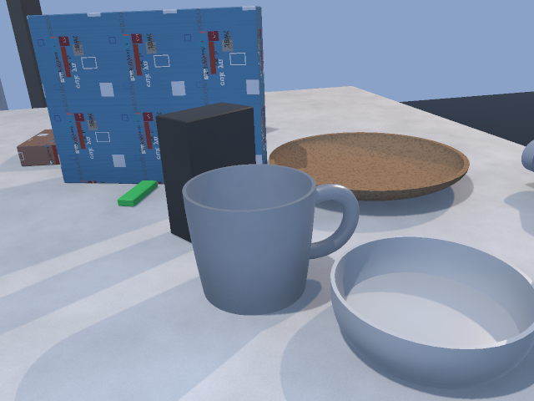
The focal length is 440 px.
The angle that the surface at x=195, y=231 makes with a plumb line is 5 deg.
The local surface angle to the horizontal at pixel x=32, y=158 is 90 deg.
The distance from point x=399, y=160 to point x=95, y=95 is 32 centimeters.
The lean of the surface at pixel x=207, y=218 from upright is 2 deg.
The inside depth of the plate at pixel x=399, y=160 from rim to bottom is 2 centimeters.
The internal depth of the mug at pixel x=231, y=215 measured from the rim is 6 centimeters.
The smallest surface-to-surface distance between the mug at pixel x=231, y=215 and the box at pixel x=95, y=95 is 13 centimeters.
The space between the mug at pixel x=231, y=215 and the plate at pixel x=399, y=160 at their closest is 7 centimeters.
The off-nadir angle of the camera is 67 deg.
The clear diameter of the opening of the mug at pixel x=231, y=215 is 7 centimeters.
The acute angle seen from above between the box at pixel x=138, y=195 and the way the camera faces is 12 deg.
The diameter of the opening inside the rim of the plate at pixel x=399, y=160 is 18 centimeters.
